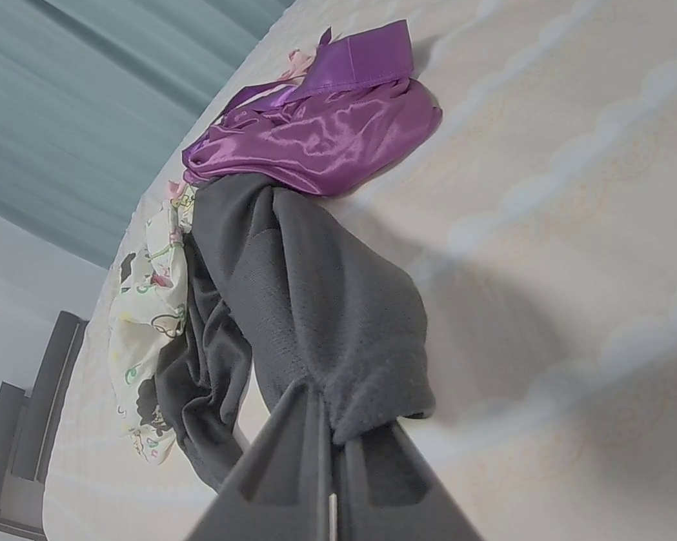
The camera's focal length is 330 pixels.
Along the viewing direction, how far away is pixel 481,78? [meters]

0.176 m, roughly.

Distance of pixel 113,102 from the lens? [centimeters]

132.1 cm, roughly.

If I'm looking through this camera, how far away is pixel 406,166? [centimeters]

Somewhere near 20.1 cm.

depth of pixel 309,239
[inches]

It's about 5.4 in away.

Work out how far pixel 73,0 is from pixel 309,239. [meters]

It comes to 1.769 m.

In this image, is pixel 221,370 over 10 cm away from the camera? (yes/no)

Yes.

